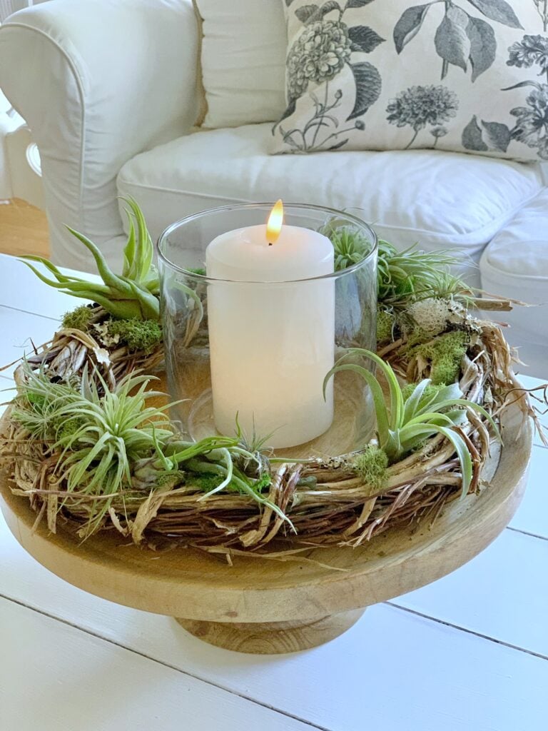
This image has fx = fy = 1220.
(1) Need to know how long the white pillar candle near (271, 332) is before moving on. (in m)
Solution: 0.133 m
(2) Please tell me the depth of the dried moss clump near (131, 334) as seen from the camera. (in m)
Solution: 0.836 m
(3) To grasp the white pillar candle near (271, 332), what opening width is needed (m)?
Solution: 0.074 m
